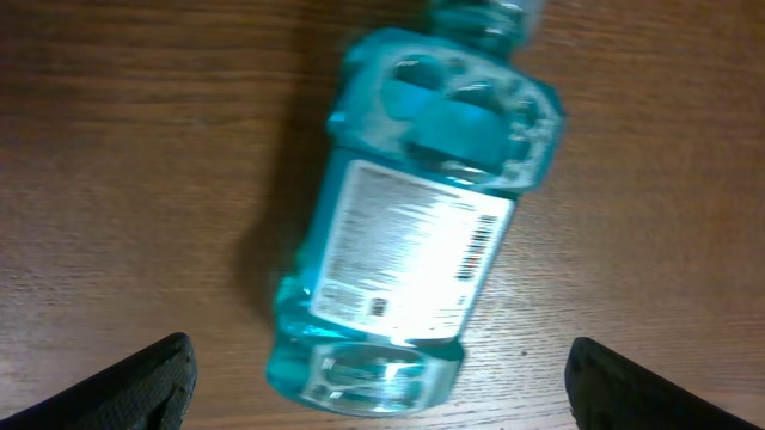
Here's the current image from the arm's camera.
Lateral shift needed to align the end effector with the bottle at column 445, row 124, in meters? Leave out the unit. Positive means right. 0.020
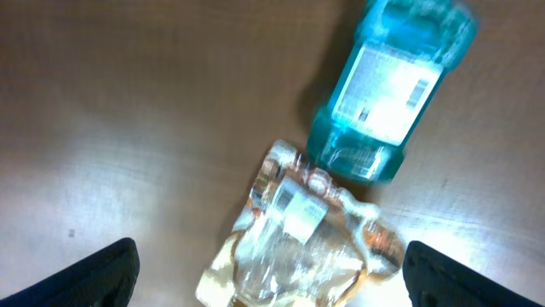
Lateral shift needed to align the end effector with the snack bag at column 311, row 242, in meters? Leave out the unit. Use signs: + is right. 0.037
